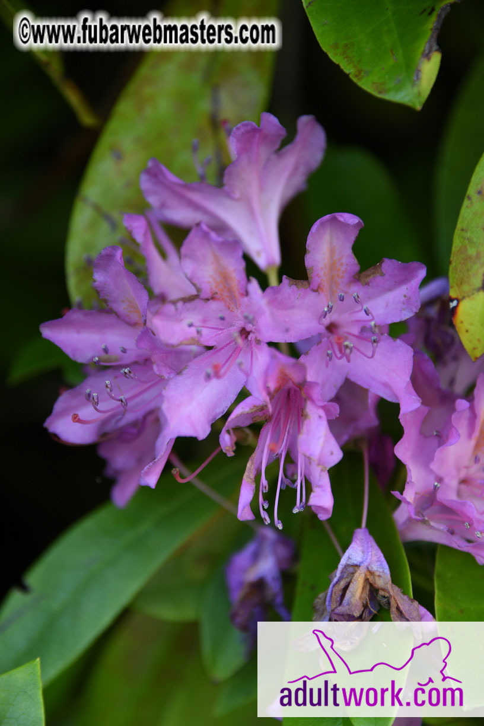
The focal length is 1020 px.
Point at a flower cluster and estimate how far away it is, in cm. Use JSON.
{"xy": [237, 331], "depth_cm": 31.1}
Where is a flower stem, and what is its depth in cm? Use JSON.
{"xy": [206, 489], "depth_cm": 39.4}
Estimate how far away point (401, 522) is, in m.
0.328
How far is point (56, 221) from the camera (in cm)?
50.1
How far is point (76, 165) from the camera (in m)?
0.476
